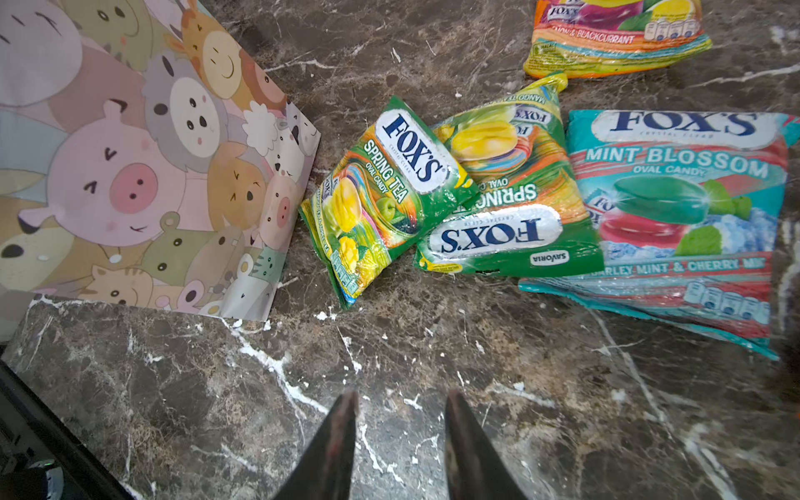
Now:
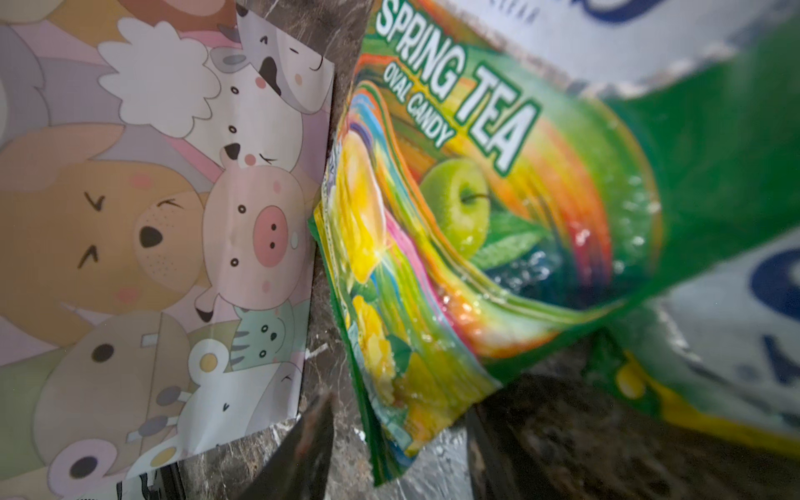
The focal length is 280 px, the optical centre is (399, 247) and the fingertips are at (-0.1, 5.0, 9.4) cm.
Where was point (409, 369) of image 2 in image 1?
[364, 256]
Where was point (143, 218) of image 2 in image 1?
[248, 187]
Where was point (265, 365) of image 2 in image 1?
[263, 280]
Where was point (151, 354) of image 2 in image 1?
[232, 250]
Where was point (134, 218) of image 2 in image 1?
[246, 186]
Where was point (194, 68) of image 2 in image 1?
[270, 126]
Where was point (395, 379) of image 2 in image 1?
[357, 262]
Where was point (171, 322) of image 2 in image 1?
[243, 237]
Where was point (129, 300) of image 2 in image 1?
[236, 220]
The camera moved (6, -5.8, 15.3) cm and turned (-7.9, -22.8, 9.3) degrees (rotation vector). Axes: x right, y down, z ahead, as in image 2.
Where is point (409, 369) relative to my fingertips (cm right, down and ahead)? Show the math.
Match in image 1: (364, 256)
Lens distortion: small
Without the rotation = (364, 256) rotated by (7.9, 22.8, -9.3) degrees = (476, 213)
Disparity in y = 213 - 369 = -156 px
Pixels from centre = 213 - 247 = -34 px
Depth = (focal length × move down - pixels from centre × move ahead) / disparity = (280 × (-5.8) - (-34) × 15.3) / (-156) = (-1624 - (-520.2)) / (-156) = -1103.8 / (-156) = 7.1 cm
Right of the camera ≈ 0.2 cm
Down from the camera ≈ 2.9 cm
From the fingertips = (right, down, depth) - fingertips = (0.2, 2.9, 7.1) - (-0.1, 5.0, 9.4) = (0.3, -2.1, -2.3) cm
Between the fingers? no
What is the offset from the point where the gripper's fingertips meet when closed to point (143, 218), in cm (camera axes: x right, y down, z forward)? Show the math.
Match in image 1: (248, 187)
Lens distortion: small
Without the rotation = (248, 187) rotated by (7.9, 22.8, -9.3) degrees = (359, 170)
Disparity in x = 359 - 143 = 216 px
Pixels from centre = 359 - 399 = -40 px
Depth = (focal length × move right - pixels from centre × move ahead) / disparity = (280 × 6 - (-40) × 15.3) / 216 = (1680 - (-612)) / 216 = 2292 / 216 = 10.6 cm
Right of the camera = (x - centre x) × depth / focal length = (143 - 399) × 10.6 / 280 = -9.7 cm
Down from the camera = (y - centre y) × depth / focal length = (218 - 247) × 10.6 / 280 = -1.1 cm
From the fingertips = (right, down, depth) - fingertips = (-9.7, -1.1, 10.6) - (-0.1, 5.0, 9.4) = (-9.6, -6.1, 1.2) cm
Between the fingers? no
